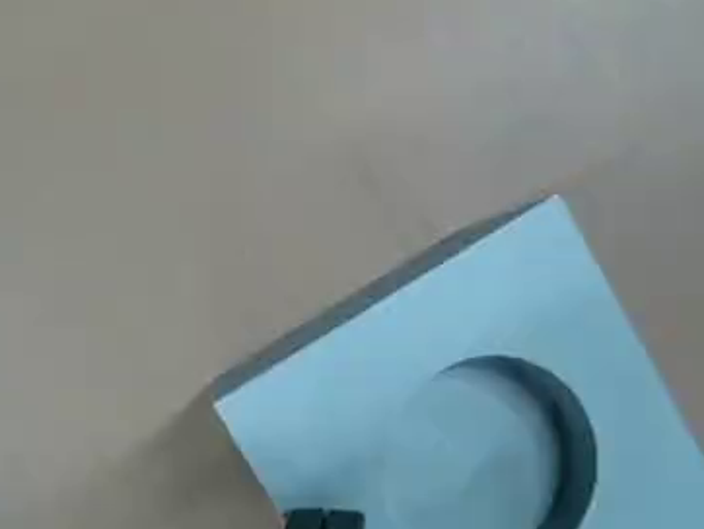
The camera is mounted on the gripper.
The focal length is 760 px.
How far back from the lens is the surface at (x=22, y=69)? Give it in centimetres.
22.8
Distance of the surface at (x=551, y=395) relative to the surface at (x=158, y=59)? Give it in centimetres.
15.2
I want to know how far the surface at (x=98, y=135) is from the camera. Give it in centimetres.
23.0
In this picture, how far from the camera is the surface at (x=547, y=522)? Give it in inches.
6.8
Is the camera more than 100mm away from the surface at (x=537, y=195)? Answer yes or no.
yes
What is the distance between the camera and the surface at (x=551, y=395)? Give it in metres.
0.172
